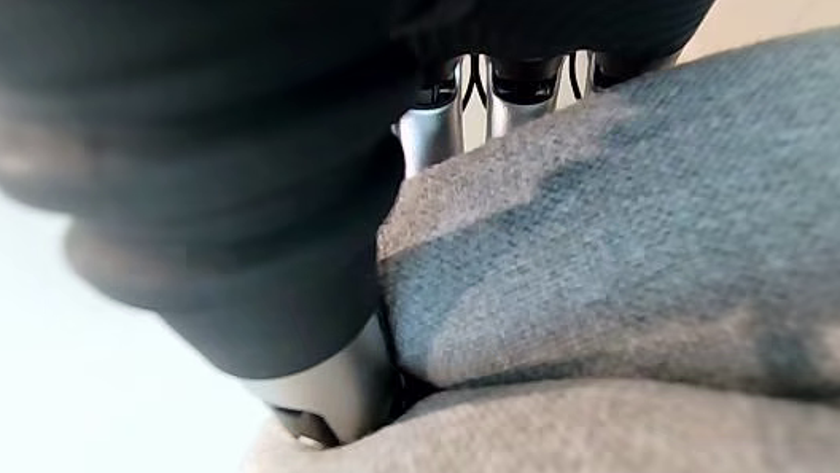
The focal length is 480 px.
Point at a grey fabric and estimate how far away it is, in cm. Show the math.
Position in the image: (766, 218)
Edges: (686, 66), (711, 385)
Apparent span = √((711 - 686)² + (385 - 66)²) = 320 px
Physical span ≈ 4.9 cm
Distance from the camera = focal length × physical span / apparent span = 480 × 4.9 / 320 = 7.3 cm
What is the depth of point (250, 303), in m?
0.06
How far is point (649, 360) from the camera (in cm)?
7.4
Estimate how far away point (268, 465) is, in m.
0.08
